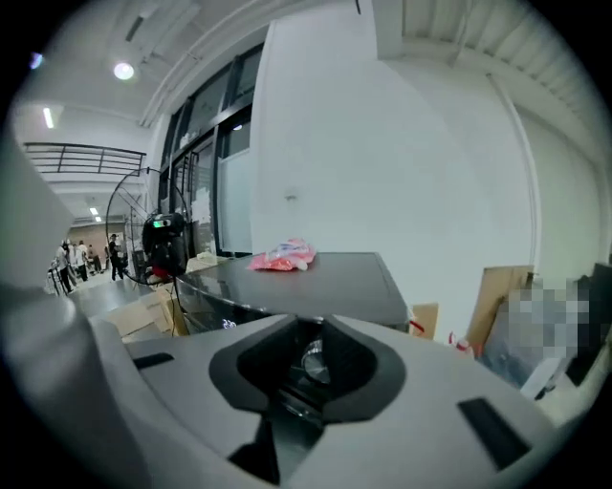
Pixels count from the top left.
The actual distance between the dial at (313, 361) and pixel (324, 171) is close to 96 cm.
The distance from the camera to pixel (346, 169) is 83 cm.
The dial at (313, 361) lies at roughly 15 cm from the camera.
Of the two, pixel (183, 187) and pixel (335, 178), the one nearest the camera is pixel (335, 178).
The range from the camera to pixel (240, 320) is 21 cm.
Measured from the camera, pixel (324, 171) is 88 cm away.
